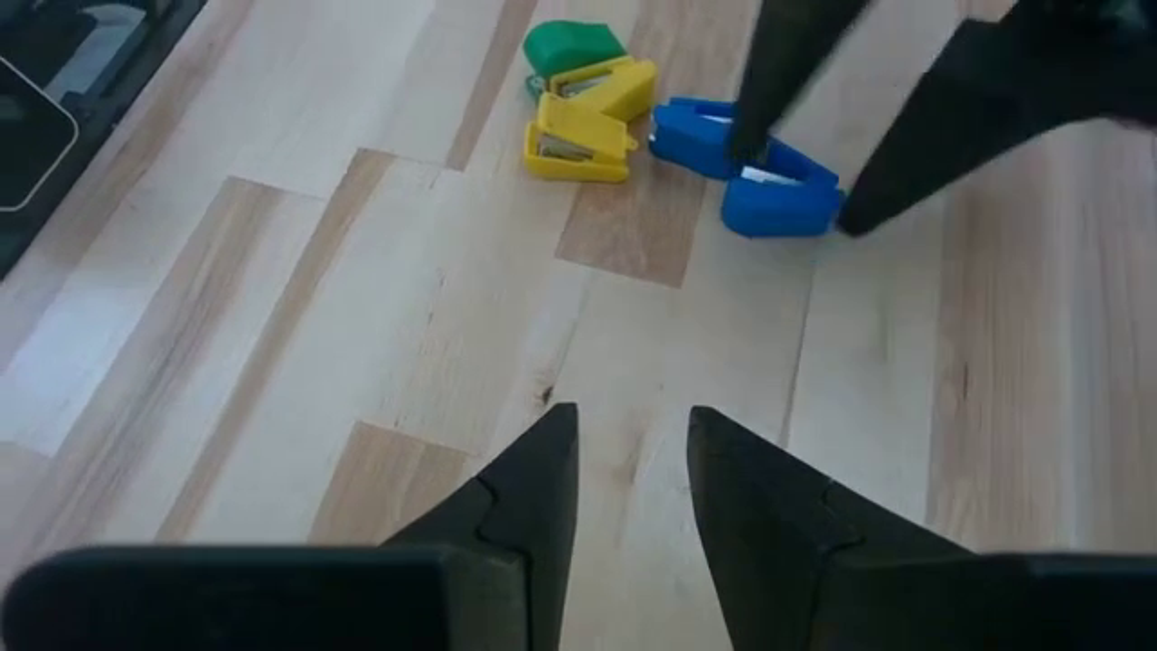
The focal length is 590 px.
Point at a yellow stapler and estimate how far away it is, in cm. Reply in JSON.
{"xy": [575, 145], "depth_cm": 20.7}
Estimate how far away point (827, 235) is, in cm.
21.4
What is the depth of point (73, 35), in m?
0.22
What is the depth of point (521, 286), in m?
0.21
